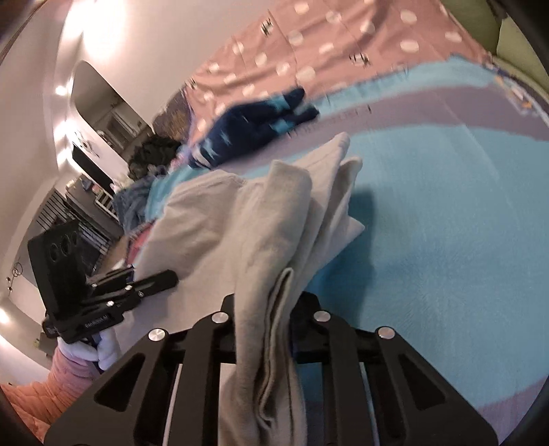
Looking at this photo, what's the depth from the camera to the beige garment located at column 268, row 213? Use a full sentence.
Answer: In camera coordinates, the beige garment located at column 268, row 213 has a depth of 9.7 cm.
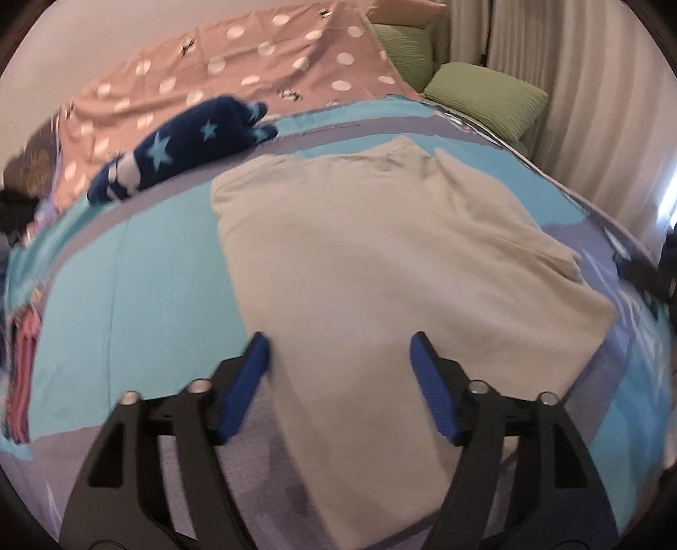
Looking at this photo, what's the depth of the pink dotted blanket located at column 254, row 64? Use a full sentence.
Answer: In camera coordinates, the pink dotted blanket located at column 254, row 64 has a depth of 69.1 cm.
